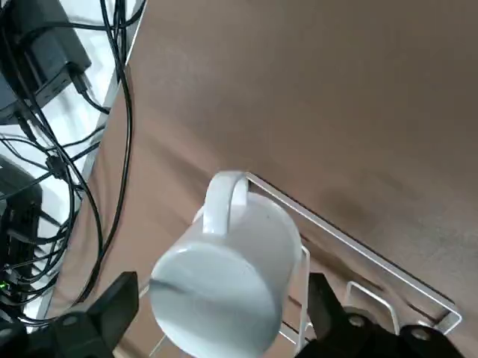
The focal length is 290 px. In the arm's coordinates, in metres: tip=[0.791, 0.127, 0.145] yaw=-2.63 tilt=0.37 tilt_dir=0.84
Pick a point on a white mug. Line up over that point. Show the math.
White mug: pixel (219, 283)
Spot straight below the gripper: (224, 276)
Offset right in the image ~ 0.008 m
Offset up in the image ~ 0.012 m (measured parallel to the ground, though from here the point appears below the landing spot)
Image right, in the arm's axes = (cos(yaw), sin(yaw)) = (cos(-2.63), sin(-2.63)) = (-0.872, -0.490)
Image up, in the arm's axes = (-sin(yaw), cos(yaw)) = (0.490, -0.872)
Move = offset right * image right + offset up * image up = 0.008 * (-0.872, -0.490) + 0.012 * (0.490, -0.872) = (-0.001, -0.014) m
New position = tip + move = (0.791, 0.127) + (-0.001, -0.014) = (0.790, 0.113) m
Length of the move = sqrt((-0.001)**2 + (-0.014)**2) = 0.014 m
Lined up before the move (within 0.02 m)? 0.014 < 0.02, so yes
